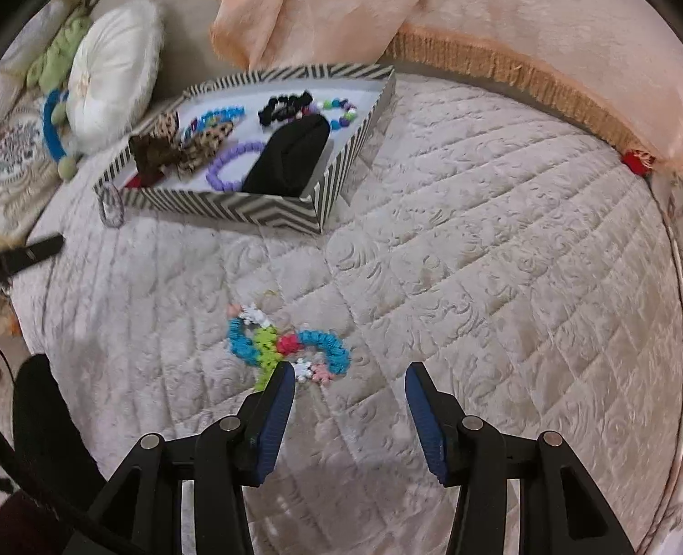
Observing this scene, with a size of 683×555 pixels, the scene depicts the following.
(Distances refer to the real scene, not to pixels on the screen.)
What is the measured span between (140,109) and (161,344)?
0.520 meters

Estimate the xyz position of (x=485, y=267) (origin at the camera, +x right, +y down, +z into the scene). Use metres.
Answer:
(0.090, -0.007, 0.160)

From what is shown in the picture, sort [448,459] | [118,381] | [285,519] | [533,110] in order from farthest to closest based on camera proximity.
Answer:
[533,110]
[118,381]
[285,519]
[448,459]

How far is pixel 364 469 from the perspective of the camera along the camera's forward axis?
0.115 m

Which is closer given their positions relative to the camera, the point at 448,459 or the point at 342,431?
the point at 448,459

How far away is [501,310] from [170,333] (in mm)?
214

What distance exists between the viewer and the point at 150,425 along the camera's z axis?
13.4 cm

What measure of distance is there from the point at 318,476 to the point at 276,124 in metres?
0.309

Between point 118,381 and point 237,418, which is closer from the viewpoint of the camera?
point 237,418

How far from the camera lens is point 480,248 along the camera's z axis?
167 millimetres

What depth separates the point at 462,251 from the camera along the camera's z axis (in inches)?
6.61

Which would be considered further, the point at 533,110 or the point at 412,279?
the point at 533,110

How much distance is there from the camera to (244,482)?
0.058 metres

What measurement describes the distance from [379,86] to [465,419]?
1.084 ft

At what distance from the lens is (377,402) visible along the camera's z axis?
13.1 centimetres

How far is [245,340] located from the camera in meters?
0.150

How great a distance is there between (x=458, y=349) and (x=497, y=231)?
0.090 metres

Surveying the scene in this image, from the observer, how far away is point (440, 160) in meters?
0.210

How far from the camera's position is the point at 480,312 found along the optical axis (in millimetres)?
147

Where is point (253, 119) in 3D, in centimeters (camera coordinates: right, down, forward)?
(-10.2, -18.6, 28.1)

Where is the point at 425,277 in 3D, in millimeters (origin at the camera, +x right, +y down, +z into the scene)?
(50, 0, 163)

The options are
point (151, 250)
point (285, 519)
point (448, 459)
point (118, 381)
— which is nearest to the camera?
point (448, 459)

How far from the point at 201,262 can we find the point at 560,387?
25.4 centimetres
